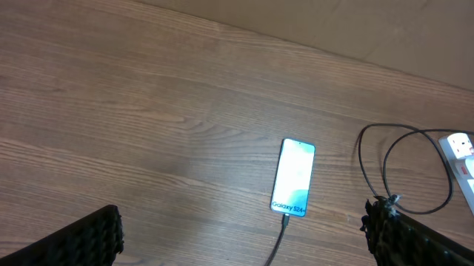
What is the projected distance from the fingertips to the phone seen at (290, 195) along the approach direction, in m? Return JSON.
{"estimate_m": 0.325}
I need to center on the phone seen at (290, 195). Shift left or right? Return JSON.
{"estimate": "right"}
